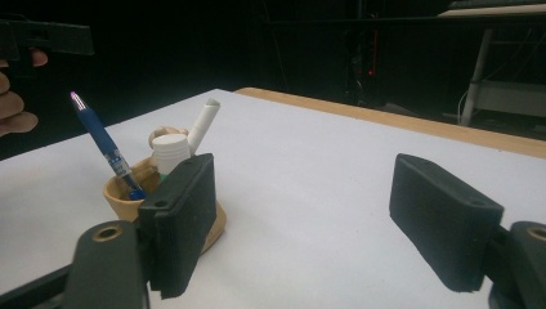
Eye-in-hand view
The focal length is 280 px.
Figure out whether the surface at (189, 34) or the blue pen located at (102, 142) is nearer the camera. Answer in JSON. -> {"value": "blue pen located at (102, 142)"}
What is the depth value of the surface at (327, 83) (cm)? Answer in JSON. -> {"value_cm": 165.5}
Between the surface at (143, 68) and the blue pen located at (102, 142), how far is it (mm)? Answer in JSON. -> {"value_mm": 1134}
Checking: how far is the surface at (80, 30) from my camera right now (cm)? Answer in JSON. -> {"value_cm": 25.7}
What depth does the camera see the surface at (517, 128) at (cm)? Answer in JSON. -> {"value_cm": 165.3}
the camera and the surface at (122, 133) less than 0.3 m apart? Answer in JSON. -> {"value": false}
